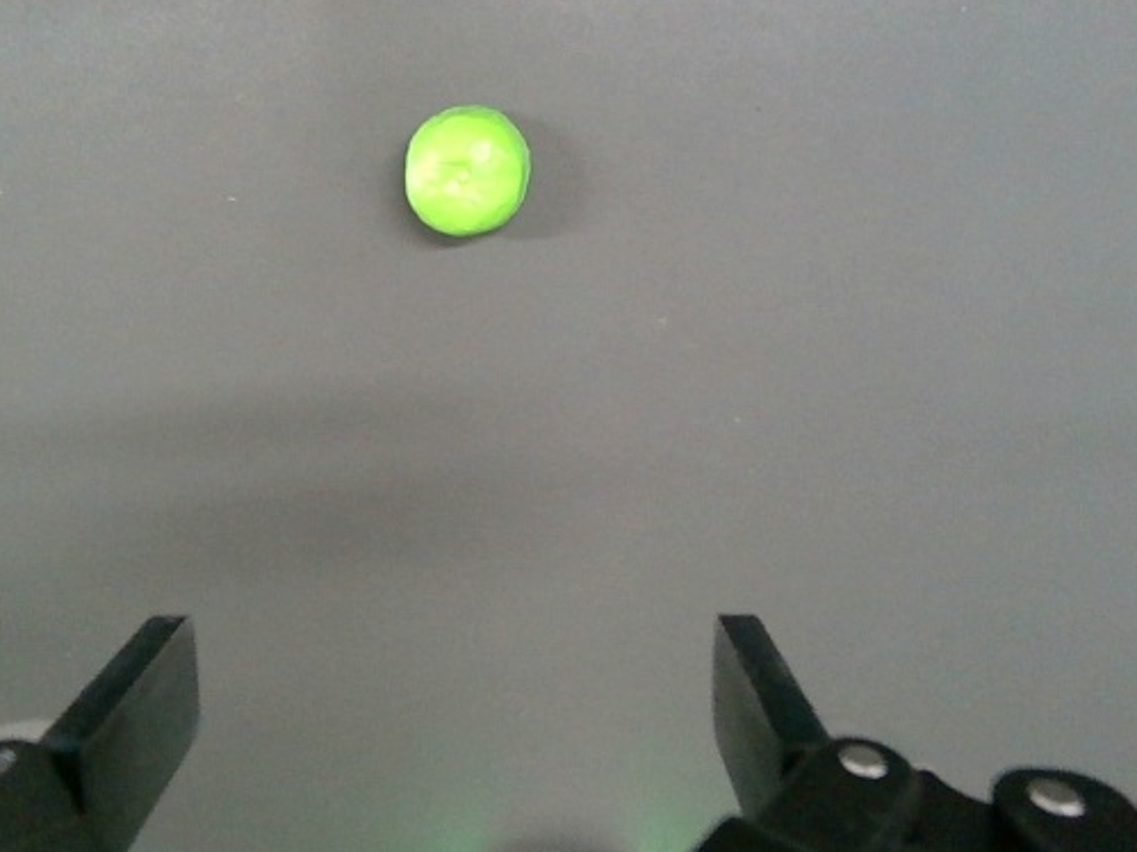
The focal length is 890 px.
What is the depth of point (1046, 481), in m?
0.59
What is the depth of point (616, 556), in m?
0.61
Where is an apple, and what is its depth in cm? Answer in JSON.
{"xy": [470, 171], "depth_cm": 47.8}
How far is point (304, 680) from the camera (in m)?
0.65
